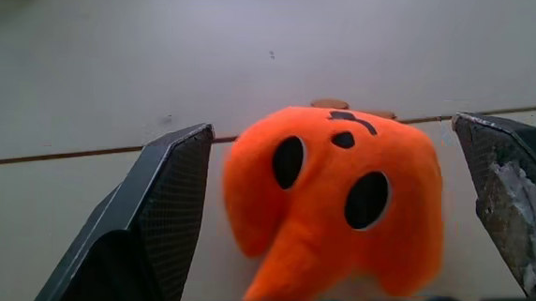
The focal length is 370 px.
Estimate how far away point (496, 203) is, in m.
0.081
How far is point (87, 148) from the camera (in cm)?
19.8
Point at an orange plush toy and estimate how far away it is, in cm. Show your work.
Pixel: (335, 189)
Endpoints: (325, 109), (342, 278)
Apparent size = sqrt((342 - 325)**2 + (278 - 109)**2) = 170 px
Actual size ~ 6.4 cm
Distance from the camera = focal length * actual size / apparent size = 370 * 6.4 / 170 = 13.9 cm
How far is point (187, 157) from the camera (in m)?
0.085
